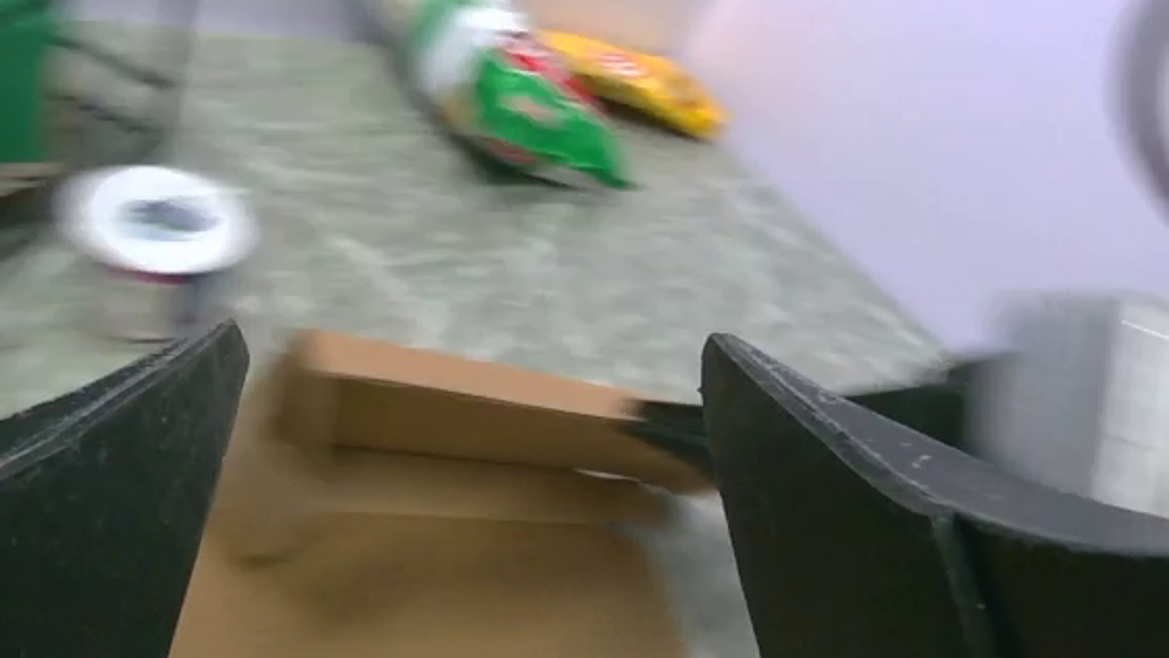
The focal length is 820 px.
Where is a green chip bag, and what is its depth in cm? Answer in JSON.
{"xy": [500, 90], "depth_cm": 55.9}
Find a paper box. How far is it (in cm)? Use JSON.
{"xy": [412, 577], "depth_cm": 35.2}
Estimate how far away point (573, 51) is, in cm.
80.8
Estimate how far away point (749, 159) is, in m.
0.889
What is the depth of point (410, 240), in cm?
53.3
